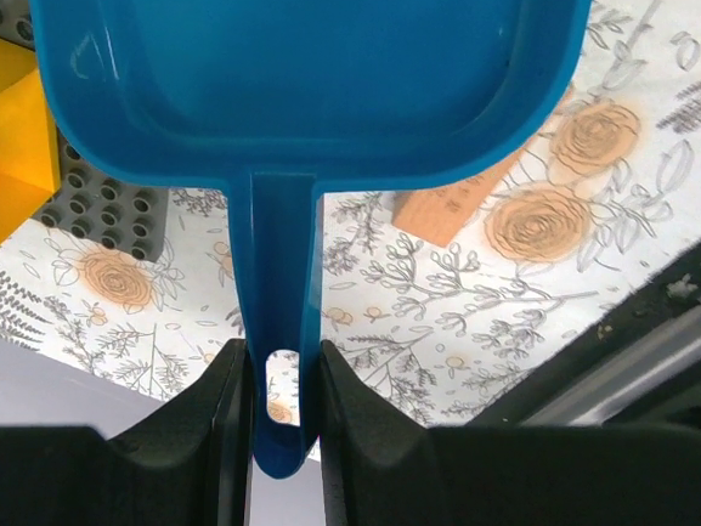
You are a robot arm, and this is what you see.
How far is point column 50, row 224 from where the picture was taken?
(A) 123.8 centimeters (B) 24.7 centimeters (C) 42.3 centimeters (D) 72.3 centimeters
=> (B)
Say the depth of point column 446, row 61.
(A) 6.0 centimeters (B) 12.4 centimeters (C) 25.7 centimeters (D) 52.9 centimeters
=> (B)
Can you tell me which is farther away, point column 399, row 194 or point column 550, row 23?
(A) point column 550, row 23 (B) point column 399, row 194
=> (B)
Between point column 476, row 69 and point column 122, row 202, which is at greater depth?
(A) point column 122, row 202 (B) point column 476, row 69
=> (A)
What's the camera depth reading for point column 576, row 83?
(A) 18.2 centimeters (B) 10.8 centimeters (C) 30.9 centimeters (D) 52.3 centimeters
=> (A)
How much distance lies between point column 576, row 83 and point column 476, row 69, point to point?
(A) 32.6 centimeters (B) 7.5 centimeters (C) 3.6 centimeters (D) 15.7 centimeters
=> (B)
what is distance between point column 399, row 194 and point column 50, row 224
(A) 66.3 centimeters (B) 17.2 centimeters (C) 33.8 centimeters (D) 8.8 centimeters
=> (B)
